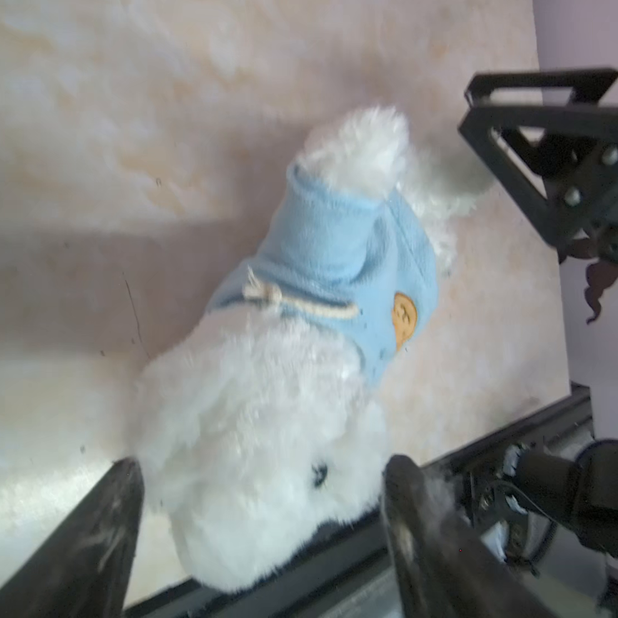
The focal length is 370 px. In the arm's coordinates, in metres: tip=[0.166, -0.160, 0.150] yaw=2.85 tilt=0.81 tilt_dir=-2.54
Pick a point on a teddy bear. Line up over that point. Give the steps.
Teddy bear: at (263, 452)
Where the gripper would land: (188, 440)
Gap right in the image ≈ 0.020 m
Gap up in the image ≈ -0.002 m
Image right, in the arm's axes = (cos(yaw), sin(yaw)) = (cos(2.85), sin(2.85)) = (-0.958, 0.287)
Image up, in the arm's axes = (-sin(yaw), cos(yaw)) = (-0.287, -0.958)
Move = gap right × image right + gap up × image up = 0.020 × (-0.958, 0.287) + (-0.002) × (-0.287, -0.958) = (-0.019, 0.008) m
New position = tip + move = (0.166, -0.160) + (-0.019, 0.008) = (0.147, -0.152) m
Distance to move = √((-0.019)² + 0.008²) = 0.021 m
Lined up already (within 0.02 m)? 0.021 ≥ 0.02, so no
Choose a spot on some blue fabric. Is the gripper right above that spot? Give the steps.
Blue fabric: at (344, 248)
Where the gripper would land: (188, 440)
Gap right in the image ≈ 0.077 m
Gap up in the image ≈ 0.070 m
Image right, in the arm's axes = (cos(yaw), sin(yaw)) = (cos(2.85), sin(2.85)) = (-0.958, 0.287)
Image up, in the arm's axes = (-sin(yaw), cos(yaw)) = (-0.287, -0.958)
Move = gap right × image right + gap up × image up = 0.077 × (-0.958, 0.287) + 0.070 × (-0.287, -0.958) = (-0.094, -0.045) m
New position = tip + move = (0.166, -0.160) + (-0.094, -0.045) = (0.072, -0.205) m
Distance to move = √((-0.094)² + (-0.045)²) = 0.104 m
Lined up (within 0.02 m)? 0.104 ≥ 0.02, so no
